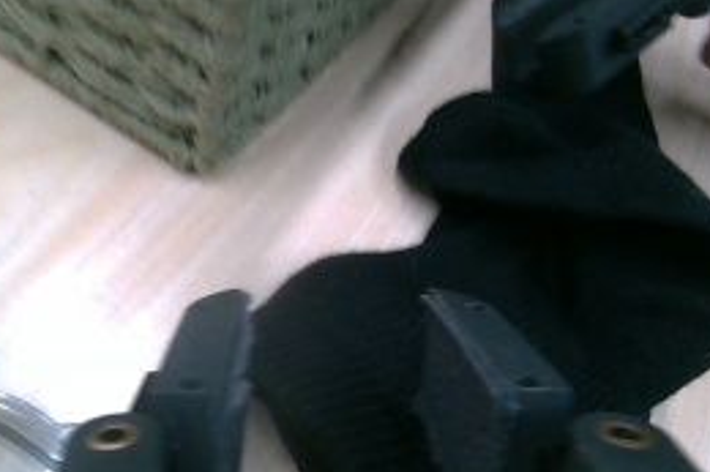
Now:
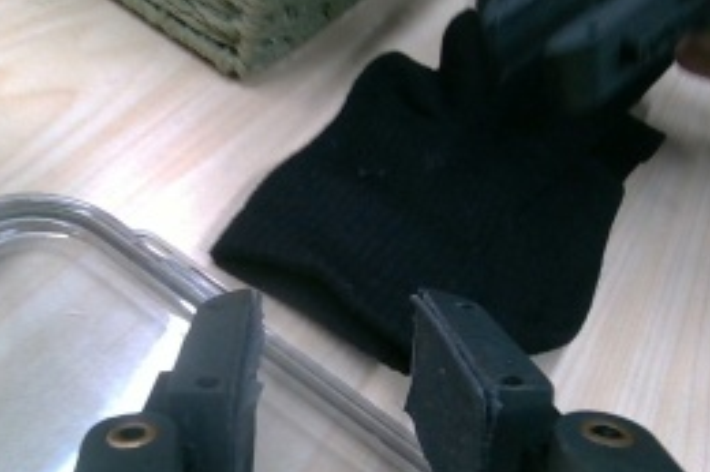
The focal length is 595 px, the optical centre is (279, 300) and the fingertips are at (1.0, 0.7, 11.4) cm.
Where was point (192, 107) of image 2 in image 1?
[141, 219]
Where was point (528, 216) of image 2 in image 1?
[579, 314]
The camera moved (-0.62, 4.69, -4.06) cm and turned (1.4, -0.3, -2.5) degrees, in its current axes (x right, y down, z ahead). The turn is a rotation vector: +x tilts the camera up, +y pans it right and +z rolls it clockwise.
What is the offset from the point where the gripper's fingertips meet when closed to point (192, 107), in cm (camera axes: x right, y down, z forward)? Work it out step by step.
Same point in image 1: (141, 219)
Lens distortion: small
Without the rotation = (141, 219) rotated by (-1.4, 0.3, 2.5) degrees = (148, 228)
Parallax in y = 228 − 107 = 121 px
Pixels from centre = 228 − 300 = -72 px
Depth = (focal length × move down − pixels from centre × move ahead) ÷ parallax = (595 × 4.69 − (-72) × (-4.06)) ÷ 121 = (2790.55 − 292.32) ÷ 121 = 2498.23 ÷ 121 = 20.6 cm
Right of the camera = (x − centre x) × depth ÷ focal length = (192 − 279) × 20.6 ÷ 595 = -3.0 cm
Down from the camera = (y − centre y) × depth ÷ focal length = (107 − 300) × 20.6 ÷ 595 = -6.7 cm
Offset = (right, down, depth) − fingertips = (-3.0, -6.7, 20.6) − (1.0, 0.7, 11.4) = (-4.0, -7.4, 9.2) cm
Between the fingers? no
